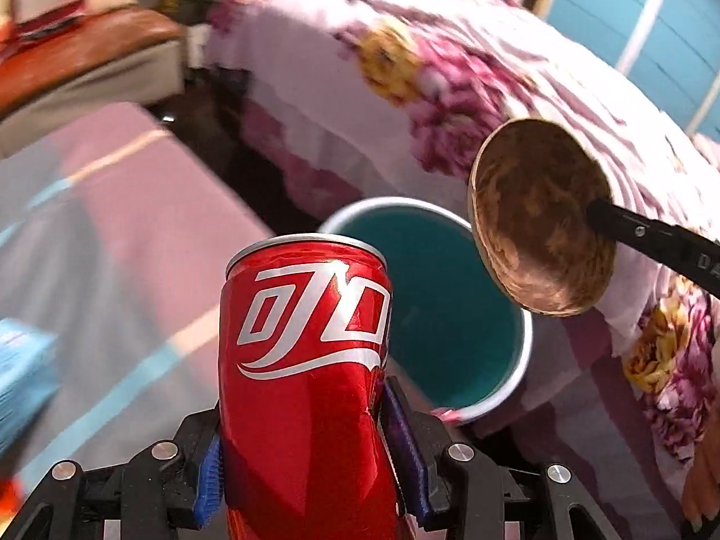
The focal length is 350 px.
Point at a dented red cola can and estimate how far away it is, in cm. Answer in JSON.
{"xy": [312, 414], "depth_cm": 8.1}
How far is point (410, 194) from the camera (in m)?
0.438
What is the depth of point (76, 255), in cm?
21.5
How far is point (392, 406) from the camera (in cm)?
9.1
